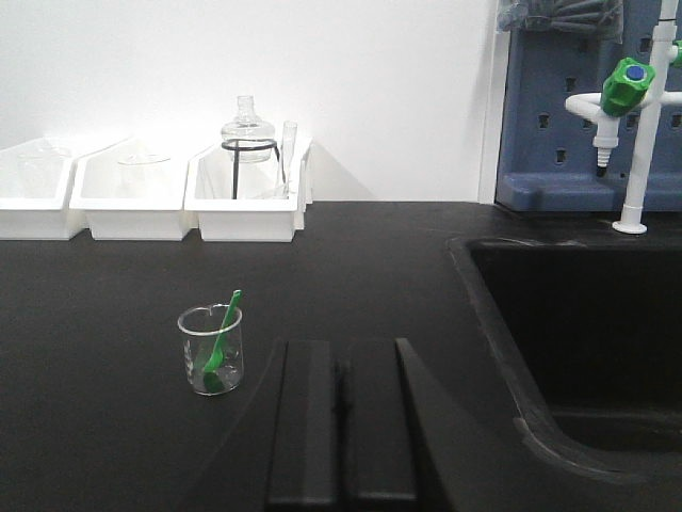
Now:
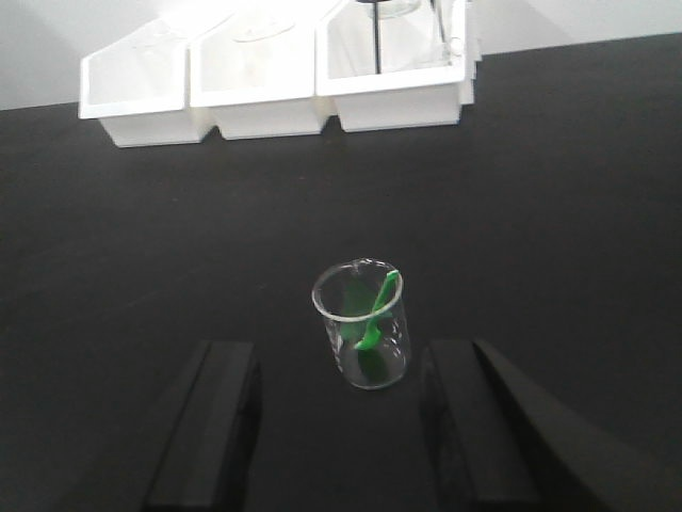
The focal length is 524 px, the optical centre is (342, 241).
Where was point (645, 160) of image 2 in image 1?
[410, 271]
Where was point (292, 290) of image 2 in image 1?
[152, 342]
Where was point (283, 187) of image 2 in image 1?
[148, 275]
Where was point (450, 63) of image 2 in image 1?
[287, 197]
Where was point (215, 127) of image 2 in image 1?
[86, 229]
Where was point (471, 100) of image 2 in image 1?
[302, 227]
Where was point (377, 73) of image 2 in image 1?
[233, 198]
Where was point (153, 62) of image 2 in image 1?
[32, 171]
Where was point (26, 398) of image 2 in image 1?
out of view
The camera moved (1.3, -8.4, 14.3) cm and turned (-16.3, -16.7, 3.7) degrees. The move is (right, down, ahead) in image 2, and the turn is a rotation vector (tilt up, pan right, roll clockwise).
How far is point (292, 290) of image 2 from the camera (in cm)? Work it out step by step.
Same point in image 1: (152, 342)
Lens distortion: small
Corrected for the turn = (152, 342) rotated by (16.3, 16.7, -3.7) degrees = (316, 196)
Disparity in y = 196 − 290 = -94 px
Pixels from centre = 196 − 241 = -45 px
Depth = (focal length × move down − pixels from centre × move ahead) ÷ disparity = (524 × (-8.4) − (-45) × 14.3) ÷ (-94) = (-4401.6 − (-643.5)) ÷ (-94) = -3758.1 ÷ (-94) = 40.0 cm
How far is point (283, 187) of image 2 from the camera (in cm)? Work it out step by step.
Same point in image 1: (148, 275)
Lens distortion: small
Corrected for the turn = (148, 275) rotated by (16.3, 16.7, -3.7) degrees = (305, 133)
Disparity in y = 133 − 187 = -54 px
Pixels from centre = 133 − 241 = -108 px
Depth = (focal length × move down − pixels from centre × move ahead) ÷ disparity = (524 × (-8.4) − (-108) × 14.3) ÷ (-54) = (-4401.6 − (-1544.4)) ÷ (-54) = -2857.2 ÷ (-54) = 52.9 cm
